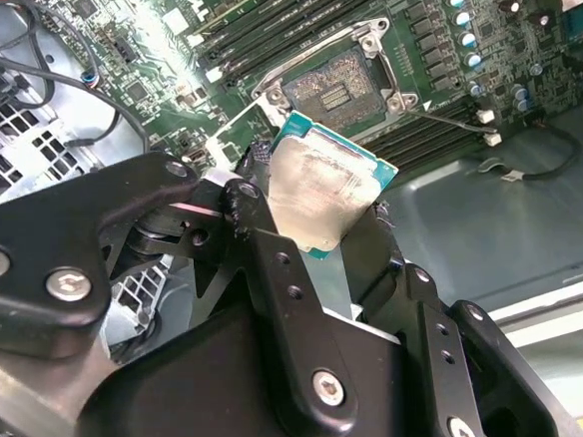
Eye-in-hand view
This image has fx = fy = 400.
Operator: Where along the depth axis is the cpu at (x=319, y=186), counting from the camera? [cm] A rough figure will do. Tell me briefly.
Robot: It's about 14 centimetres away.
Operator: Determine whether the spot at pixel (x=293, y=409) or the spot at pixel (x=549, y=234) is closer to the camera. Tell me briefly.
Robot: The spot at pixel (x=293, y=409) is closer.
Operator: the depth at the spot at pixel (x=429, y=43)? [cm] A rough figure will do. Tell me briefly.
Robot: Around 26 centimetres.
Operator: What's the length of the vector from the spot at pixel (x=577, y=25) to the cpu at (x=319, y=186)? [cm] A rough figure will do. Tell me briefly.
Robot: I get 23 centimetres.
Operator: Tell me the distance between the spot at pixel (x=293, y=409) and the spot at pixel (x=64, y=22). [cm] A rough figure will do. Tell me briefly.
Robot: Roughly 29 centimetres in a straight line.
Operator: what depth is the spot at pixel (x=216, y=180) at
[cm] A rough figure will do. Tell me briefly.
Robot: Close to 12 centimetres.
